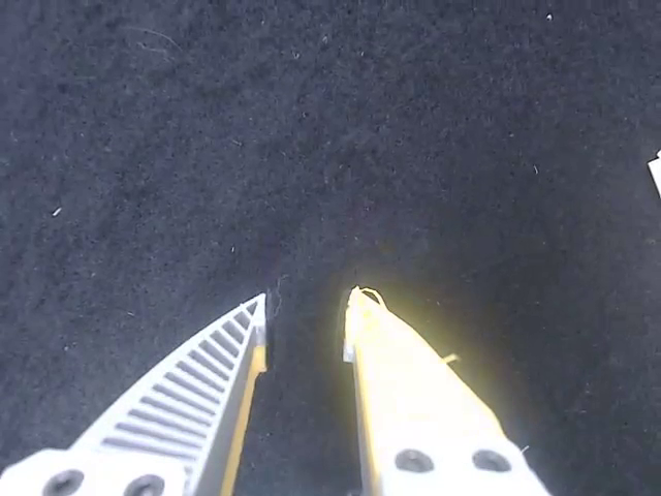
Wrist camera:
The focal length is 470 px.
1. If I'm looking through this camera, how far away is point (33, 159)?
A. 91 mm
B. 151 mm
B. 151 mm
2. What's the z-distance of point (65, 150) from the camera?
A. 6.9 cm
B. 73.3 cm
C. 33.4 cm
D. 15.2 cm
D. 15.2 cm
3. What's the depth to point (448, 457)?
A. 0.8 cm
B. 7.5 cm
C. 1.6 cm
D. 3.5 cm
B. 7.5 cm
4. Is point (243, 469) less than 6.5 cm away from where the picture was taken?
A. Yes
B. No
B. No
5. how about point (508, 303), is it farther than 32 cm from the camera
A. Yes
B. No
B. No
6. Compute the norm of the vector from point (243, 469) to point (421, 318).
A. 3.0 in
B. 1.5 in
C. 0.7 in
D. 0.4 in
A. 3.0 in
